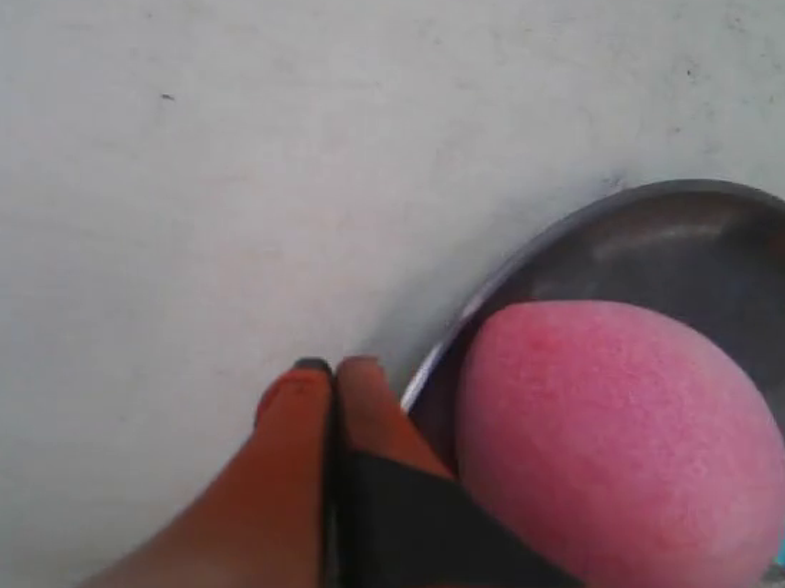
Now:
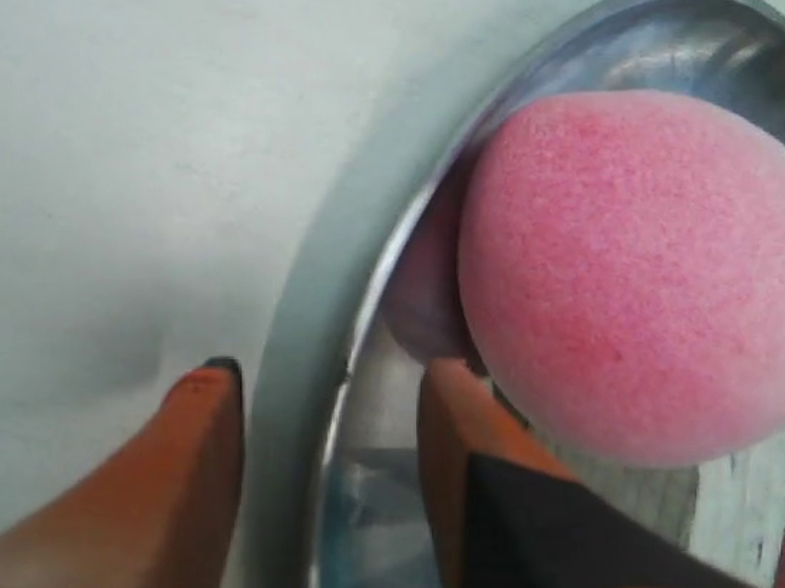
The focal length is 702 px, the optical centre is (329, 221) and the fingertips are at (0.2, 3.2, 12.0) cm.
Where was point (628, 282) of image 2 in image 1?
[565, 480]
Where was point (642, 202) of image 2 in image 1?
[578, 412]
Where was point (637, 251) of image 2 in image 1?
[572, 454]
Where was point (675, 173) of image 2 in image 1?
[605, 388]
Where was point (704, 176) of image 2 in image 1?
[628, 391]
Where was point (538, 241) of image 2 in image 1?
[499, 438]
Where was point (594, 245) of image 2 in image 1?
[539, 447]
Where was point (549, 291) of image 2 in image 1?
[508, 480]
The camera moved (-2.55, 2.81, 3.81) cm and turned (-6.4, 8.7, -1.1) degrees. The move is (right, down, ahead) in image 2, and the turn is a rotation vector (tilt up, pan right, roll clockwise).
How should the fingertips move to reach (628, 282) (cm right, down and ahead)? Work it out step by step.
In image 1: (565, 480)
Lens distortion: small
With the camera's turn undone = (565, 480) rotated by (6.4, -8.7, 1.1) degrees = (442, 389)
Parallax in x = 442 - 628 = -186 px
Pixels from centre = 442 - 329 = 113 px
Depth = (focal length * move right - pixels from centre * move ahead) / parallax = (702 * (-2.55) - 113 * 3.81) / (-186) = (-1790.1 - 430.53) / (-186) = -2220.63 / (-186) = 11.9 cm
Right of the camera = (x - centre x) * depth / focal length = (628 - 329) * 11.9 / 702 = 5.1 cm
Down from the camera = (y - centre y) * depth / focal length = (282 - 221) * 11.9 / 702 = 1.0 cm
From the fingertips = (right, down, depth) - fingertips = (5.1, 1.0, 11.9) - (0.2, 3.2, 12.0) = (4.9, -2.2, -0.1) cm
Would closing now pinch that exact spot? no
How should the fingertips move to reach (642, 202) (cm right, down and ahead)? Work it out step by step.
In image 1: (578, 412)
Lens distortion: small
With the camera's turn undone = (578, 412) rotated by (6.4, -8.7, 1.1) degrees = (456, 327)
Parallax in x = 456 - 642 = -186 px
Pixels from centre = 456 - 329 = 127 px
Depth = (focal length * move right - pixels from centre * move ahead) / parallax = (702 * (-2.55) - 127 * 3.81) / (-186) = (-1790.1 - 483.87) / (-186) = -2273.97 / (-186) = 12.2 cm
Right of the camera = (x - centre x) * depth / focal length = (642 - 329) * 12.2 / 702 = 5.4 cm
Down from the camera = (y - centre y) * depth / focal length = (202 - 221) * 12.2 / 702 = -0.3 cm
From the fingertips = (right, down, depth) - fingertips = (5.4, -0.3, 12.2) - (0.2, 3.2, 12.0) = (5.2, -3.5, 0.2) cm
Would closing now pinch that exact spot? no
